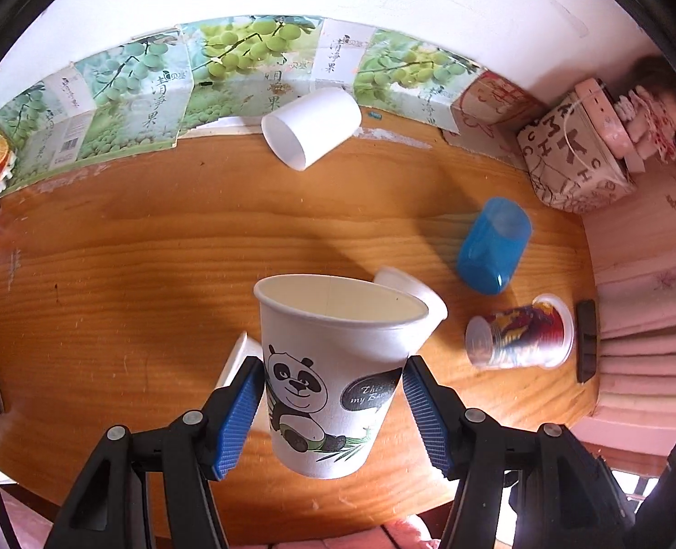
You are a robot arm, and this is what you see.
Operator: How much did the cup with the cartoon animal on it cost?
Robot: I can't tell its price from the photo.
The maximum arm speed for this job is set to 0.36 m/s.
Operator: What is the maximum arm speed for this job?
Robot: 0.36 m/s.
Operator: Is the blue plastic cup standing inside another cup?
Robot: No, the blue cup is lying on the wooden surface by itself.
Operator: Report the depth value at point (349, 360). (Unit: cm)
Robot: 8.6
Operator: What depth does the camera see point (567, 252) at in cm?
Robot: 37.9
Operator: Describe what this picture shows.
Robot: A gripper with blue-lined jaws holds a white paper cup with a panda design above a wooden table, where other white cups, a blue cup and a clear container with colourful contents are lying.
Operator: Estimate, in the real 3D scene, the distance from the panda cup at (330, 373) to the table at (148, 277). (Unit: cm)
Robot: 22.3
Operator: What's the extra depth of the table at (148, 277) beyond the panda cup at (330, 373) in cm?
Robot: 13.3
